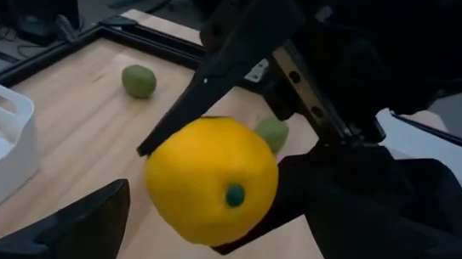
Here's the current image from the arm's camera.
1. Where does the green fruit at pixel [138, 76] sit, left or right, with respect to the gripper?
Going by the photo, left.
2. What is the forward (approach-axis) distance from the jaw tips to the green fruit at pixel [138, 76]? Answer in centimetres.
32.8 cm along the approach axis.
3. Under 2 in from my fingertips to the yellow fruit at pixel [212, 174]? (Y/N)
Y
